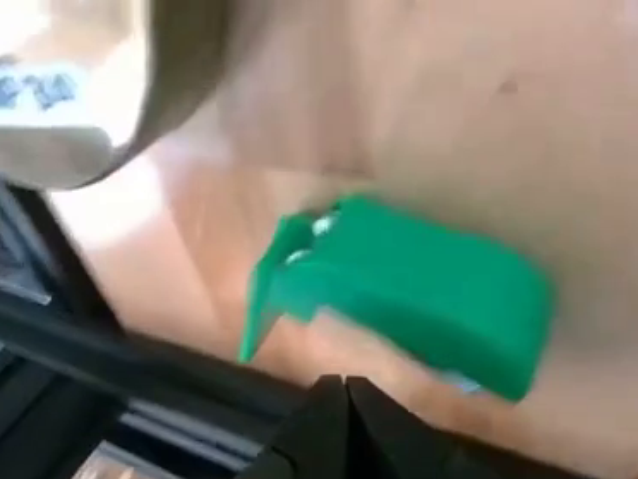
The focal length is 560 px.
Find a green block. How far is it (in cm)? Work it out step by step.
Pixel: (410, 309)
Edge pixels: (252, 271), (550, 315)
Span in pixels = √((550 − 252)² + (315 − 271)²) = 301 px
Real span ≈ 4.6 cm
Depth = focal length × real span / span in pixels = 560 × 4.6 / 301 = 8.6 cm
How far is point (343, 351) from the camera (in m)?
0.122
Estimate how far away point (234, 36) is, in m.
0.079
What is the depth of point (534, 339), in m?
0.078
